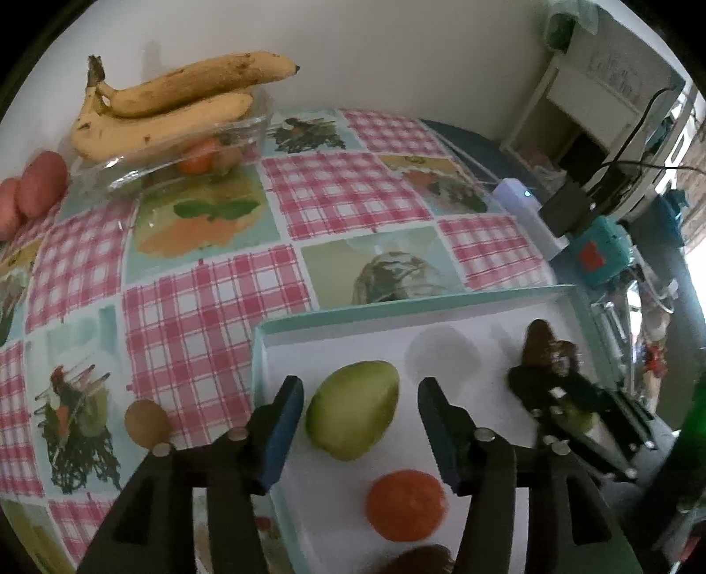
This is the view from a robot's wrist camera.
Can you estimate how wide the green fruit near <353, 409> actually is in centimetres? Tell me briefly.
Just about 3.2 cm.
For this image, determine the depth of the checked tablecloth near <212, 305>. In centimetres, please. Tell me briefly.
14.5 cm or so.
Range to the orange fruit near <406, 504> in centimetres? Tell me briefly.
Somewhere near 9.6 cm.
